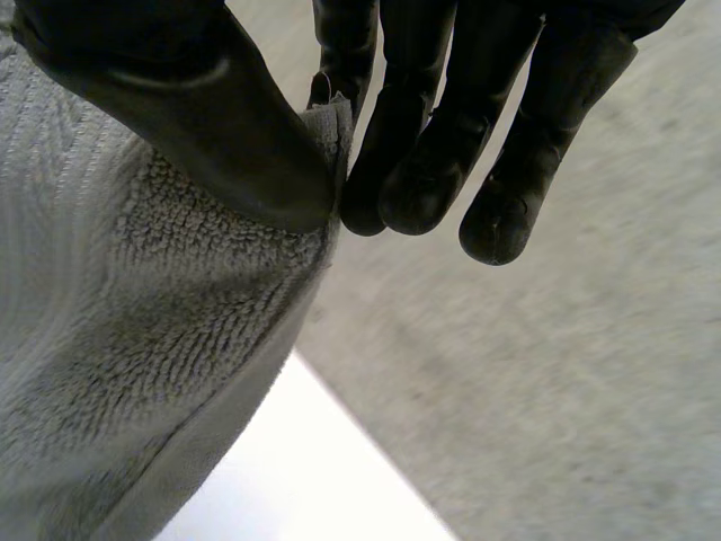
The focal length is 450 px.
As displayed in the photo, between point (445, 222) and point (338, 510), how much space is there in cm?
40.2

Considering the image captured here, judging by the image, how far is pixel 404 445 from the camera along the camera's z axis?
2.242 ft

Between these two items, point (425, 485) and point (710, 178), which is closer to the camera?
point (710, 178)

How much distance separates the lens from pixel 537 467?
62.0 centimetres

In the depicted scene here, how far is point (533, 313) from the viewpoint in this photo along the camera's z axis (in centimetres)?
61.1

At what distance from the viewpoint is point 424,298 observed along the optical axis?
2.164 ft

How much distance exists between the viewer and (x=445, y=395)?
658mm

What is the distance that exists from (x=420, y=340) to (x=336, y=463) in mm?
209

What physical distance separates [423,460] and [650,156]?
0.525 m

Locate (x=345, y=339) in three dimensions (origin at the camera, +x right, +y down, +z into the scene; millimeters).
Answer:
(-18, 116, 706)

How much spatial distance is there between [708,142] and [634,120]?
85 mm

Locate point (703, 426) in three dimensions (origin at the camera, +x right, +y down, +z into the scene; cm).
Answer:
(43.6, 20.1, 55.2)

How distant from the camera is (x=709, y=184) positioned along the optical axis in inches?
21.08

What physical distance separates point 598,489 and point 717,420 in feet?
0.558

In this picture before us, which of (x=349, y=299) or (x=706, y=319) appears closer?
(x=706, y=319)

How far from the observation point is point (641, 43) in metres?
0.550

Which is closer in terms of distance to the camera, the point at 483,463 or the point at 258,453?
the point at 258,453

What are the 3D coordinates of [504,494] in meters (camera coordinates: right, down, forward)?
(0.214, 0.329, 0.638)

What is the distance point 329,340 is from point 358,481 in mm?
214

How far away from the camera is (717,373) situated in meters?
0.544

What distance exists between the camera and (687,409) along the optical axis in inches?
21.91
